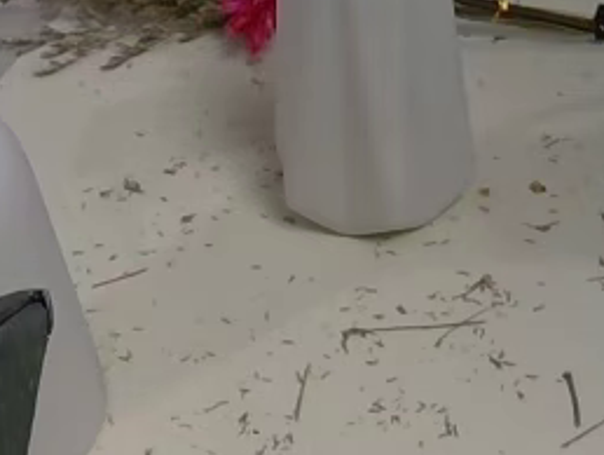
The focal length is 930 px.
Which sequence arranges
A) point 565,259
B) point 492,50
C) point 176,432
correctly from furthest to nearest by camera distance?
1. point 492,50
2. point 565,259
3. point 176,432

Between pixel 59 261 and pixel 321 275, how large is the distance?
10.3cm

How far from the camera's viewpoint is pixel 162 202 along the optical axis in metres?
0.365

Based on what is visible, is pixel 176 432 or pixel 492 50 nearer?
pixel 176 432

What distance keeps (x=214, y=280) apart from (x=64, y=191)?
3.53 inches

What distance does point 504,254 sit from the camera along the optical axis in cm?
32.4

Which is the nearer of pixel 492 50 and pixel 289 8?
pixel 289 8

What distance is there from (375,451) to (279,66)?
13.2cm

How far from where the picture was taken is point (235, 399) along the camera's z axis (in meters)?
0.285

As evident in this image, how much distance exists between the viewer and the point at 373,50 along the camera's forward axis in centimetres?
29.1

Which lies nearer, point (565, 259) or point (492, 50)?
point (565, 259)

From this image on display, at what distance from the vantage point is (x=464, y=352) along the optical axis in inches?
11.44

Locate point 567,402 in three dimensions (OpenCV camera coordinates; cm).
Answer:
(7.8, 5.2, 27.3)

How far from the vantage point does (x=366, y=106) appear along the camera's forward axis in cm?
30.0

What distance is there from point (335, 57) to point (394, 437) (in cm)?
11.9

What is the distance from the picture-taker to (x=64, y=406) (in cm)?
25.9

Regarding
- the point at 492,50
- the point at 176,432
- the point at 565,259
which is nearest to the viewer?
the point at 176,432

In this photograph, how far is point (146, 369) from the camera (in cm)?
29.7

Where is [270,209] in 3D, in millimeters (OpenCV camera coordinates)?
(-12, -6, 354)

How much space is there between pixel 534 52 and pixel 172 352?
22.7 centimetres

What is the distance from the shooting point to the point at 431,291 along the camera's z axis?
1.027 feet

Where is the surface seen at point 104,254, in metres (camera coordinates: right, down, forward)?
(-0.074, 0.010, 0.344)

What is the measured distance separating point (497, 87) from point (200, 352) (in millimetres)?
186
